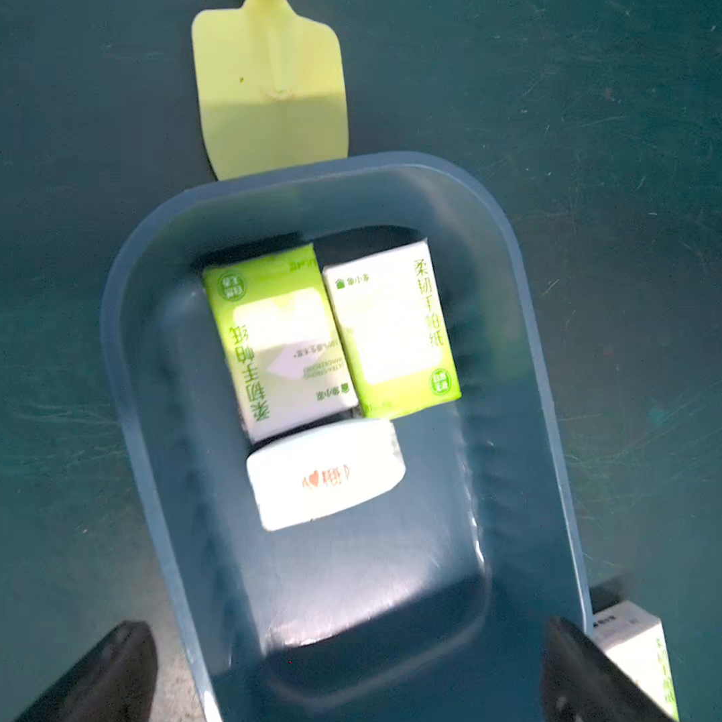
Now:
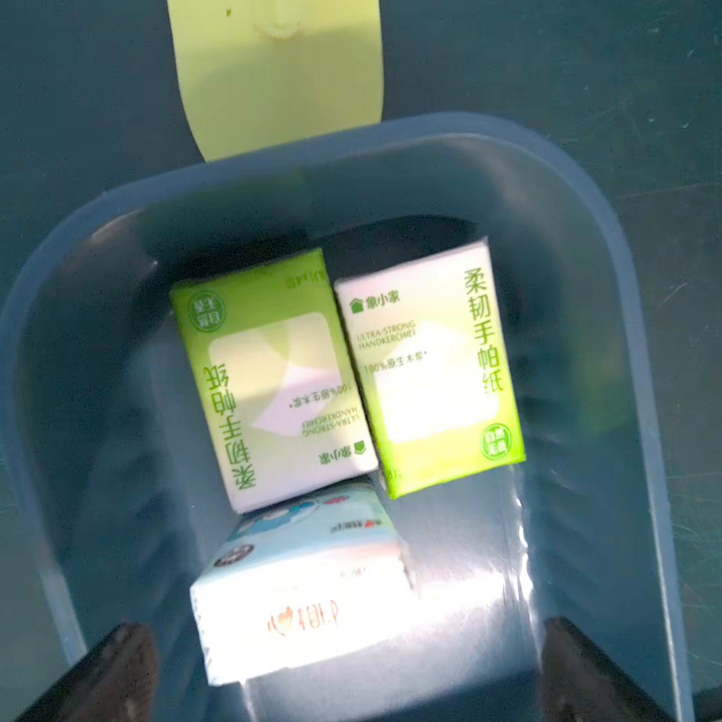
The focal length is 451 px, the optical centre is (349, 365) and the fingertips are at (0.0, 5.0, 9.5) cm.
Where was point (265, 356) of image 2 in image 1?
[276, 319]
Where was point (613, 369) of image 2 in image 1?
[515, 331]
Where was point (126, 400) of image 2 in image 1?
[160, 361]
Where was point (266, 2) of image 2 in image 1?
[268, 74]
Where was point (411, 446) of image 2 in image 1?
[381, 386]
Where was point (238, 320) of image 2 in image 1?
[256, 292]
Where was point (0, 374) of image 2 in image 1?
[111, 321]
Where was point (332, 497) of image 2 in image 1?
[326, 424]
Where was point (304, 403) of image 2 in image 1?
[304, 354]
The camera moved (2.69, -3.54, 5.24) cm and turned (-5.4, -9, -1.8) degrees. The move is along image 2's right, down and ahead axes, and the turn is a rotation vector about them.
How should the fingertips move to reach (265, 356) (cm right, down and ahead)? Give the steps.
In image 1: (276, 319)
Lens distortion: small
With the camera's turn undone = (276, 319) rotated by (5.4, 9, 1.8) degrees = (349, 275)
Parallax in x = 349 - 265 = 84 px
Pixels from centre = 349 - 349 = 0 px
Depth = (focal length * move right - pixels from centre * move ahead) / parallax = (451 * 2.69 - 0 * 5.24) / 84 = (1213.19 - 0) / 84 = 1213.19 / 84 = 14.4 cm
Right of the camera = (x - centre x) * depth / focal length = (265 - 349) * 14.4 / 451 = -2.7 cm
Down from the camera = (y - centre y) * depth / focal length = (356 - 365) * 14.4 / 451 = -0.3 cm
Offset = (right, down, depth) - fingertips = (-2.7, -0.3, 14.4) - (0.0, 5.0, 9.5) = (-2.7, -5.3, 4.9) cm
Between the fingers? no
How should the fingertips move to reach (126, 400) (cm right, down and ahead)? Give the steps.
In image 1: (160, 361)
Lens distortion: small
With the camera's turn undone = (160, 361) rotated by (5.4, 9, 1.8) degrees = (239, 315)
Parallax in x = 239 - 126 = 113 px
Pixels from centre = 239 - 349 = -110 px
Depth = (focal length * move right - pixels from centre * move ahead) / parallax = (451 * 2.69 - (-110) * 5.24) / 113 = (1213.19 - (-576.4)) / 113 = 1789.59 / 113 = 15.8 cm
Right of the camera = (x - centre x) * depth / focal length = (126 - 349) * 15.8 / 451 = -7.8 cm
Down from the camera = (y - centre y) * depth / focal length = (400 - 365) * 15.8 / 451 = 1.2 cm
Offset = (right, down, depth) - fingertips = (-7.8, 1.2, 15.8) - (0.0, 5.0, 9.5) = (-7.8, -3.8, 6.3) cm
Between the fingers? no
